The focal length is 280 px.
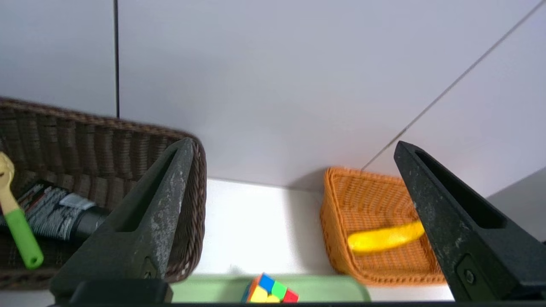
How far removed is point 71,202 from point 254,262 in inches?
10.11

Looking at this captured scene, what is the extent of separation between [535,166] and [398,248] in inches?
14.49

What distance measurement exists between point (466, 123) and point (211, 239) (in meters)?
0.450

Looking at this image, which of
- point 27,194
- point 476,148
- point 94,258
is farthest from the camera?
point 476,148

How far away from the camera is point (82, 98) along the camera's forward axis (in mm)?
327

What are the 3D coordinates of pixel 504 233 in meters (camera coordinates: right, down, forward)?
(0.060, 0.020, 0.071)

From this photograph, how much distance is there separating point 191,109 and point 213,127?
0.043 meters

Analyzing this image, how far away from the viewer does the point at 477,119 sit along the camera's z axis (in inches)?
17.45

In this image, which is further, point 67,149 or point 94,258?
point 67,149

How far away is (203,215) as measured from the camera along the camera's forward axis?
330 mm

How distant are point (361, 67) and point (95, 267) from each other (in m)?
0.342

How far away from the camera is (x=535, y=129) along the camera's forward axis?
0.483m

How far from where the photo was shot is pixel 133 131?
354mm

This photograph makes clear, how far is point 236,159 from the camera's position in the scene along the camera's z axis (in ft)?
1.473

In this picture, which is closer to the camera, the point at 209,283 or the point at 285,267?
the point at 209,283

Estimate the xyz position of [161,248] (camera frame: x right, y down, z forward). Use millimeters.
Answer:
(-35, 29, 86)

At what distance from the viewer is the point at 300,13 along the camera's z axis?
27.8 centimetres

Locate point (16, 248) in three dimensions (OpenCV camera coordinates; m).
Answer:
(-0.290, 0.106, 0.309)

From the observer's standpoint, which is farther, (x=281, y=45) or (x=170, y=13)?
(x=281, y=45)

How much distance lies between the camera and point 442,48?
0.330 meters

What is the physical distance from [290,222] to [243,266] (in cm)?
12.1

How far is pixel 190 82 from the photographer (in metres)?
0.327

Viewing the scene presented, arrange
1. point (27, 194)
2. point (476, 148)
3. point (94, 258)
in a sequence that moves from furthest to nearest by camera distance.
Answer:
point (476, 148)
point (27, 194)
point (94, 258)
